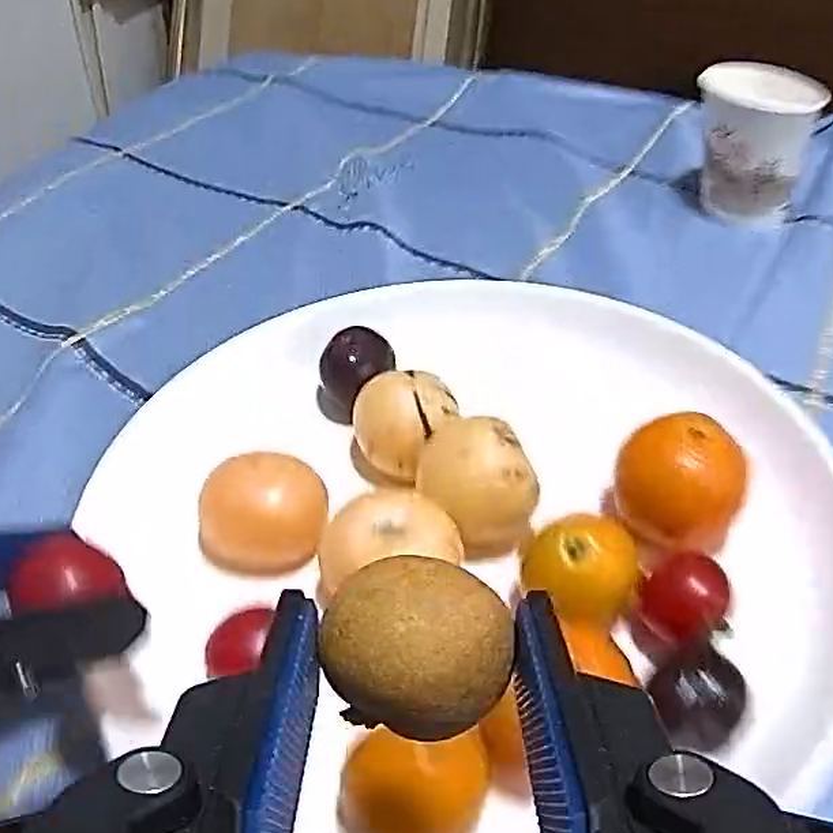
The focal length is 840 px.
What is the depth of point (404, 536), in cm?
24.4
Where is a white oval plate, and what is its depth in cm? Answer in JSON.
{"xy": [576, 370], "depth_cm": 33.4}
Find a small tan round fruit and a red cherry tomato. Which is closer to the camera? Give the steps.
Small tan round fruit: at (416, 641), depth ≈ 11.3 cm
Red cherry tomato: at (235, 634), depth ≈ 22.5 cm
Compare the depths: 11.3 < 22.5
Answer: small tan round fruit
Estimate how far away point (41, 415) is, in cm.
34.6
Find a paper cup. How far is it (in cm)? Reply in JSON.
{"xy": [757, 112], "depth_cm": 40.9}
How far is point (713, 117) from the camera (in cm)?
43.4
